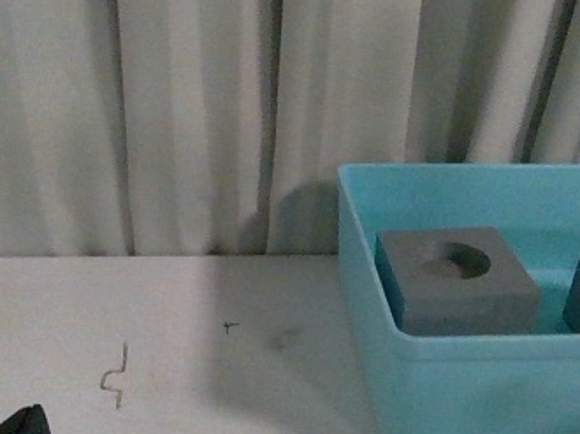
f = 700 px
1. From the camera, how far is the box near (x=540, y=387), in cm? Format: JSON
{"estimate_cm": 40.2}
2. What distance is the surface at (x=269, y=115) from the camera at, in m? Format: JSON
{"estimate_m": 0.578}
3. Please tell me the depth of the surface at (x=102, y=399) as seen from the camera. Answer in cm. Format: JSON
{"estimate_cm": 47.0}
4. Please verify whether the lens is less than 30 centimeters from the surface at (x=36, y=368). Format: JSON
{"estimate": false}
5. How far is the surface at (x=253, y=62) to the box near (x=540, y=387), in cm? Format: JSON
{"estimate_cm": 31.4}
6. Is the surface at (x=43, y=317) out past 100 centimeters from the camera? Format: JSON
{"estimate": false}
